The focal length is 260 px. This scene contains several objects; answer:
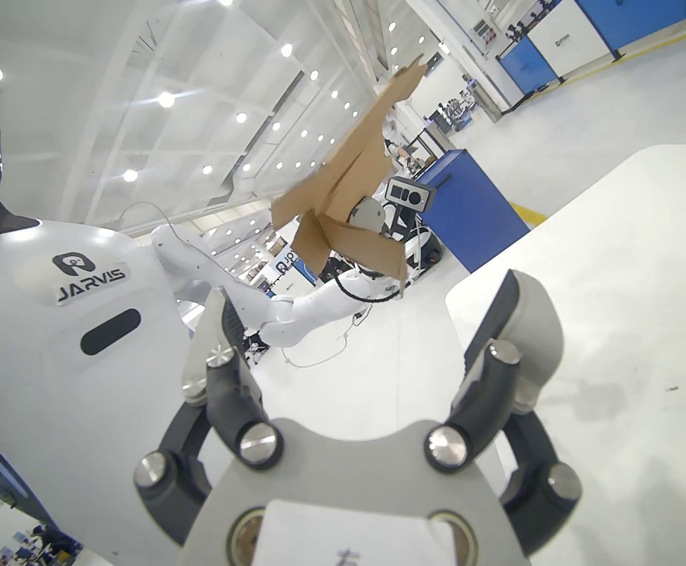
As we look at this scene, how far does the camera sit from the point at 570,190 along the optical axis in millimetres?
1948

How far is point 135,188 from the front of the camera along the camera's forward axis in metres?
4.172

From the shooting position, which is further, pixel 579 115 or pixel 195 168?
pixel 195 168

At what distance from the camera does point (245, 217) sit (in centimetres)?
612.2

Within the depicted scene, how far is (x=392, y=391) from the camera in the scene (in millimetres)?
1786

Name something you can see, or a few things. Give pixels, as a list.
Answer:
- carton [344,214]

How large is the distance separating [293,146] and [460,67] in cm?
422.0

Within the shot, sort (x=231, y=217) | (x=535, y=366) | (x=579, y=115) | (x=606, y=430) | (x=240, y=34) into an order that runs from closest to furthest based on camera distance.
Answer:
(x=535, y=366), (x=606, y=430), (x=579, y=115), (x=240, y=34), (x=231, y=217)

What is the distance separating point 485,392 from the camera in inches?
2.58

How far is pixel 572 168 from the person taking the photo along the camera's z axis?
217.5 centimetres

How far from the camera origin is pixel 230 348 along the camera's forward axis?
0.086m

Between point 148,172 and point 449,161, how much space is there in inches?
196.72

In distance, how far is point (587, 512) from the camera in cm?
22.9

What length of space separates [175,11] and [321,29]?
274.8cm

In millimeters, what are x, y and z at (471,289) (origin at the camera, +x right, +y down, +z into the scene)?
(307, 48, 666)

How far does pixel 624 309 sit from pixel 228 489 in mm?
512

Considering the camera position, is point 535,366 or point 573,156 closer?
point 535,366

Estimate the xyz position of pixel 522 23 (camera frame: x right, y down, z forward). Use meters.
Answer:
(3.000, -4.439, 4.303)
